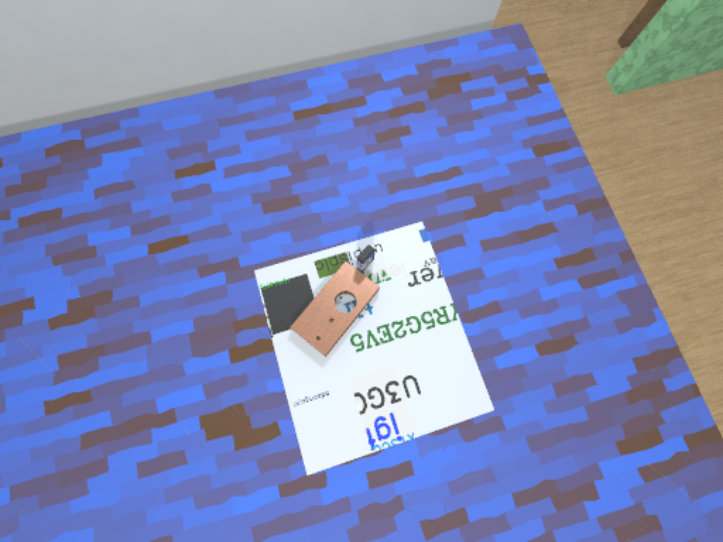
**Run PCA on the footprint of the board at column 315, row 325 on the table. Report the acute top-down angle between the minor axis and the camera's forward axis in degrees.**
52

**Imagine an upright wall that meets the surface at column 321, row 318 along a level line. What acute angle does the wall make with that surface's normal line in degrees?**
1

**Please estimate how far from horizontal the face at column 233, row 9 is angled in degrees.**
90

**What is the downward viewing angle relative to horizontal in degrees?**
74

